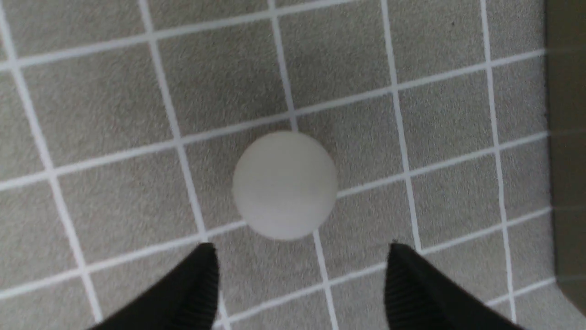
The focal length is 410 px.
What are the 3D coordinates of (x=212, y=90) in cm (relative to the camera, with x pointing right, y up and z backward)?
(-3.3, 3.2, -16.7)

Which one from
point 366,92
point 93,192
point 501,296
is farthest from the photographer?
point 501,296

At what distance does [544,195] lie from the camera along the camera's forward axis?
0.214 metres

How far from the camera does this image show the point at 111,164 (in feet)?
0.534

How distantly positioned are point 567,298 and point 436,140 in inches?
4.59

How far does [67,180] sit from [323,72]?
111 mm

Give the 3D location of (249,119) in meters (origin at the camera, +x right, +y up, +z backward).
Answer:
(-0.019, 0.021, -0.173)

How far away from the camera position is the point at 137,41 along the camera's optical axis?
158 millimetres

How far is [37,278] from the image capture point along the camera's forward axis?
163 millimetres

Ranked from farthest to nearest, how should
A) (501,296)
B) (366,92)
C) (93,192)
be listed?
(501,296) > (366,92) > (93,192)

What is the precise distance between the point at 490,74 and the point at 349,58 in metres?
0.071

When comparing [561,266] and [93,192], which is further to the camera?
[561,266]

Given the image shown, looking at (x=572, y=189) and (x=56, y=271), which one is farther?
(x=572, y=189)

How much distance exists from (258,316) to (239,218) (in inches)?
1.82

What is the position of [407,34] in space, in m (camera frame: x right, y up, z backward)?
(0.050, 0.060, -0.183)

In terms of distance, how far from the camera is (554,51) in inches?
7.66

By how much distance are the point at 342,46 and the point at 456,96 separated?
0.197 ft

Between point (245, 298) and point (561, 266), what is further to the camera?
point (561, 266)

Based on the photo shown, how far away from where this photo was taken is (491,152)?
0.203m

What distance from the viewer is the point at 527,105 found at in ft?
0.667

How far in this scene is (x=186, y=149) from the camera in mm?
168

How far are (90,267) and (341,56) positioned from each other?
135 millimetres

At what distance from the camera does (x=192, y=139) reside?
6.63 inches
